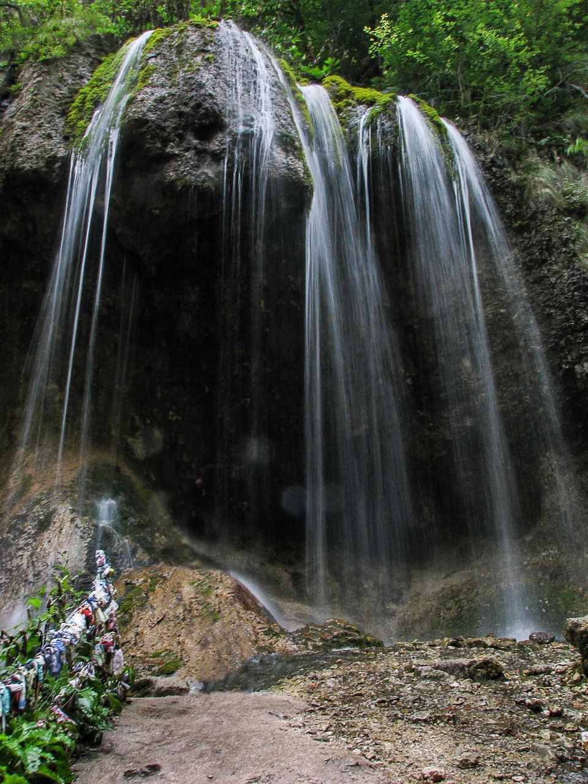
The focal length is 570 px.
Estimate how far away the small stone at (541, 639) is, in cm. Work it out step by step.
Endpoints: (528, 638), (555, 638)
True span ≈ 29.4 cm
Span in pixels = 555 − 528 = 27 px
Distance = focal length × true span ÷ span in pixels = 570 × 29.4 ÷ 27 = 620.7 cm
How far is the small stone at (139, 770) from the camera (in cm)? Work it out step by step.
Endpoints: (123, 776), (161, 767)
True span ≈ 20.5 cm
Span in pixels = √((161 − 123)² + (776 − 767)²) = 39 px
Distance = focal length × true span ÷ span in pixels = 570 × 20.5 ÷ 39 = 299.6 cm
